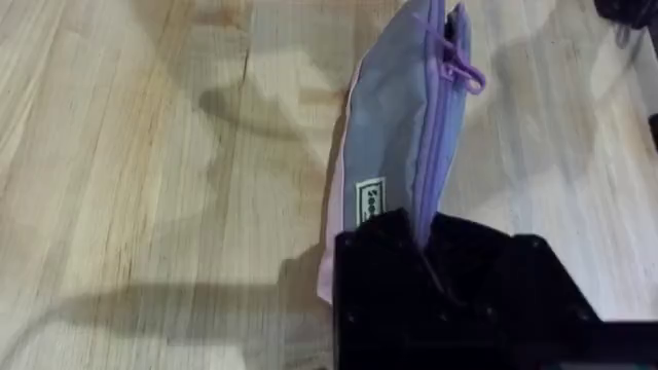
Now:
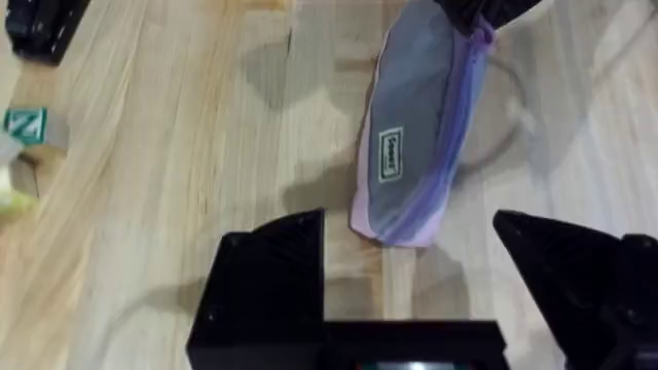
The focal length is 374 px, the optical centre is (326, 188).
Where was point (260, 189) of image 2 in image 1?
[204, 247]
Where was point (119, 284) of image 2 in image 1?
out of view
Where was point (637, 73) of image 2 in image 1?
[612, 119]
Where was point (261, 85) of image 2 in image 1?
[209, 115]
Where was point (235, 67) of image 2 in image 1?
[178, 91]
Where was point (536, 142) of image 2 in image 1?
[518, 190]
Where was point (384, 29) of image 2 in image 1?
[355, 56]
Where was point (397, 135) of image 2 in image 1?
[378, 186]
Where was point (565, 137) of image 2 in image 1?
[548, 185]
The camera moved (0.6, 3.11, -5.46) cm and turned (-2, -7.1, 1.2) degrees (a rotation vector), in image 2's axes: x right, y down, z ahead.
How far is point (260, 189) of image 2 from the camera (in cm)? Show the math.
Same point in image 1: (204, 247)
Lens distortion: small
Corrected for the turn = (204, 247) rotated by (2, 7.1, -1.2) degrees = (255, 234)
Parallax in y = 234 - 189 = 45 px
Pixels from centre = 234 - 188 = 46 px
Depth = (focal length * move down - pixels from centre * move ahead) / parallax = (374 * 3.11 - 46 * (-5.46)) / 45 = (1163.14 - (-251.16)) / 45 = 1414.3 / 45 = 31.4 cm
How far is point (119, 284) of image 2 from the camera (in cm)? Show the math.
Same point in image 1: out of view, so can't triangulate
Estimated depth ~ 28.3 cm
